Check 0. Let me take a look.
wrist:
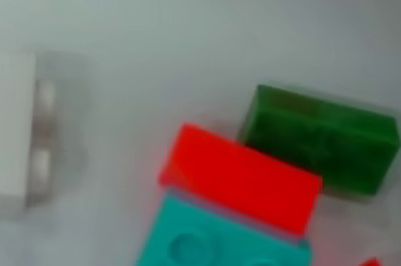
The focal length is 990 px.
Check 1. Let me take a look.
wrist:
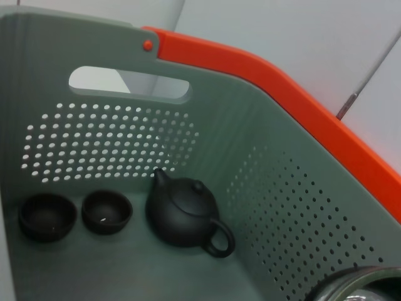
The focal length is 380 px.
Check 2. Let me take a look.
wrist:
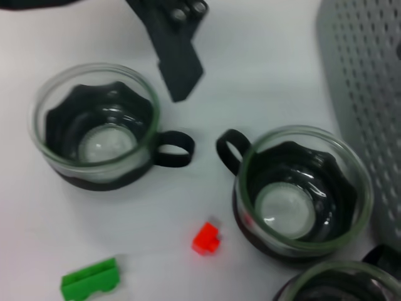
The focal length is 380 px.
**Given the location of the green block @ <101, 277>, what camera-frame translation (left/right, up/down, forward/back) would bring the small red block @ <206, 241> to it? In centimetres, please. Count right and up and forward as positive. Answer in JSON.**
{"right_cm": -6.0, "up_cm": -1.7, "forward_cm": -1.1}

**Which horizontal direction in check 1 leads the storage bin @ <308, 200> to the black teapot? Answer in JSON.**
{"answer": "left"}

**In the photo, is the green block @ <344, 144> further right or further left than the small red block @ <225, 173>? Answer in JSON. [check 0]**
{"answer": "right"}

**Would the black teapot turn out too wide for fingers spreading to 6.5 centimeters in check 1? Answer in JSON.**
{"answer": true}

